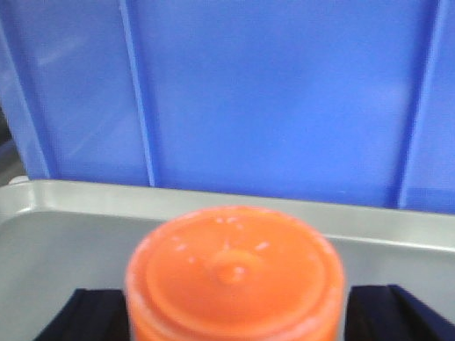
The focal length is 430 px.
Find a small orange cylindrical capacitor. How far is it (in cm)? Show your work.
Position in the image: (235, 300)
Opposite edges: (129, 314), (341, 314)
Apparent span = 341 - 129 = 212 px
Real span ≈ 4.3 cm
Depth = focal length · real span / apparent span = 430 · 4.3 / 212 = 8.7 cm
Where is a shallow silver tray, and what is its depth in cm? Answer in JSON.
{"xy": [56, 228], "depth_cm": 25.0}
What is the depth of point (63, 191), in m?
0.269
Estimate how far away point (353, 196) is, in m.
0.241
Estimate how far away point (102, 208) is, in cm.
26.2
